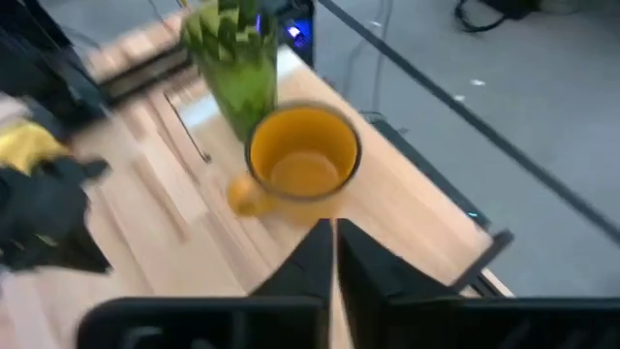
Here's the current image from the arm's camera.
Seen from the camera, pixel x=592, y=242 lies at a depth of 123.5 centimetres.
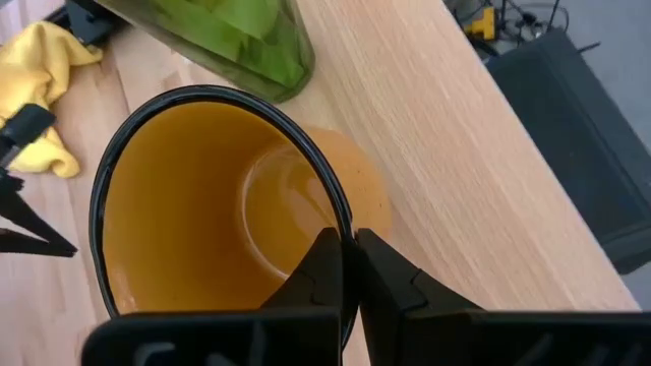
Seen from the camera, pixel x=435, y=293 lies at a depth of 6.6 centimetres.
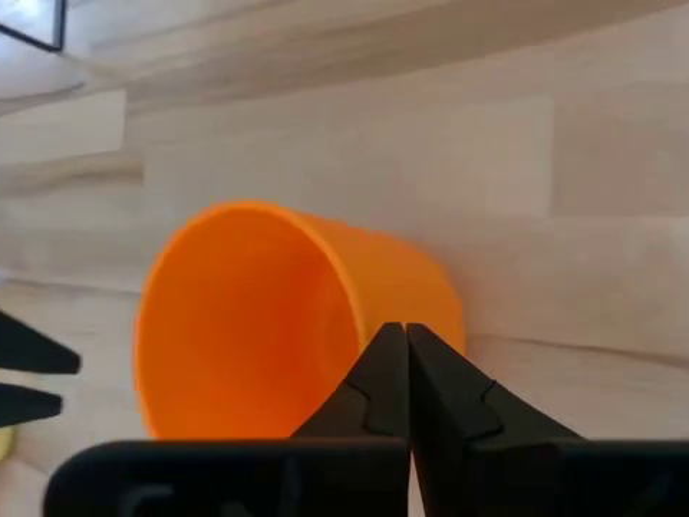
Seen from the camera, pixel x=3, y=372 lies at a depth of 38.4 centimetres.
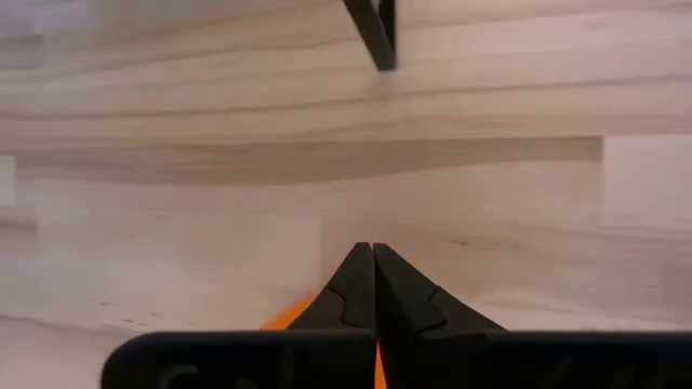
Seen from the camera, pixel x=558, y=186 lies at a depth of 18.6 centimetres.
